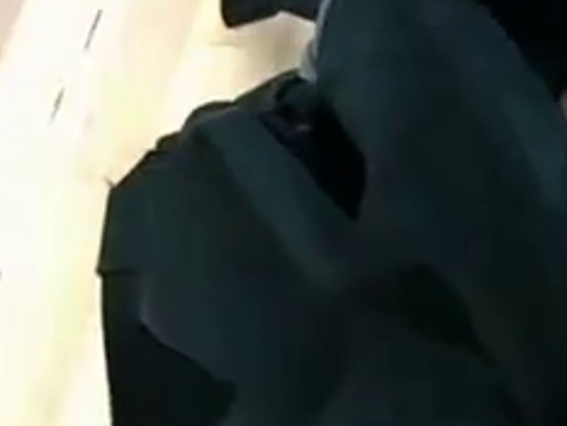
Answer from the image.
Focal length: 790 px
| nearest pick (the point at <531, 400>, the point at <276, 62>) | The point at <531, 400>. |
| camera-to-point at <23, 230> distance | 15 in. |
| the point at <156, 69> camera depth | 15 in. |
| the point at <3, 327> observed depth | 15 in. |
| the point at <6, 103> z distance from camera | 17 in. |
